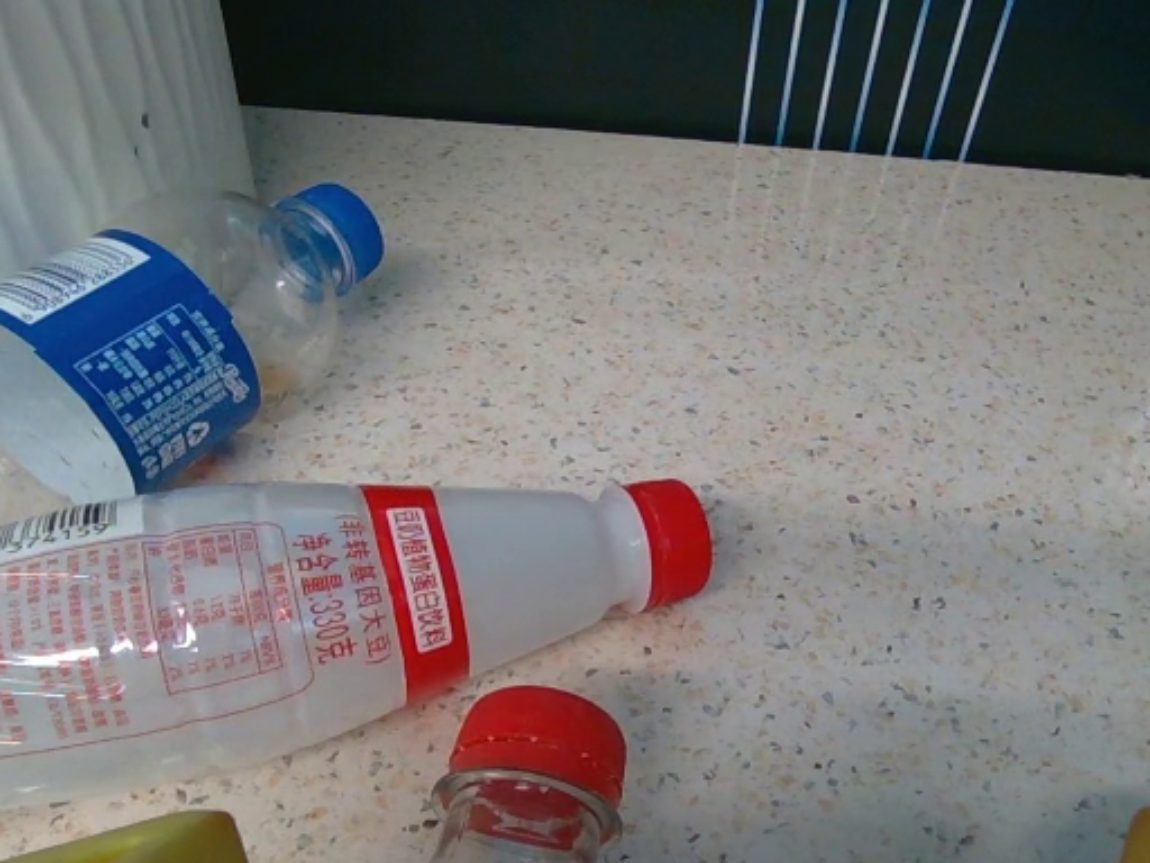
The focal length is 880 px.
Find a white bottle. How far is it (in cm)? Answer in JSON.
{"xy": [284, 612], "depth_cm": 15.7}
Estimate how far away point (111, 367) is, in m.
0.195
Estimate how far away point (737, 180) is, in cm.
39.1
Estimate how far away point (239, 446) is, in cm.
25.0
